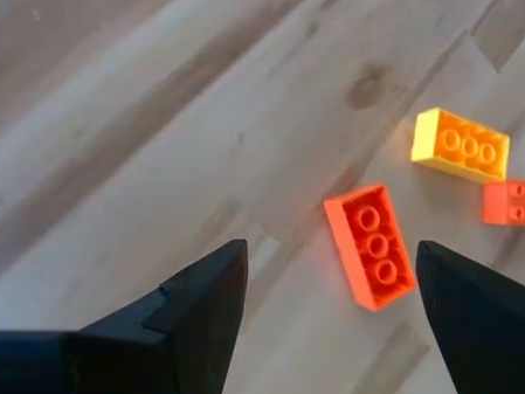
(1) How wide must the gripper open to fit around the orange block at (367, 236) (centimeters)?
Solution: around 3.6 cm
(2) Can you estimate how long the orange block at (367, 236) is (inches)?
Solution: around 2.6 in
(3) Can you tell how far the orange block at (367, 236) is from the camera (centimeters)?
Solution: around 21.1 cm
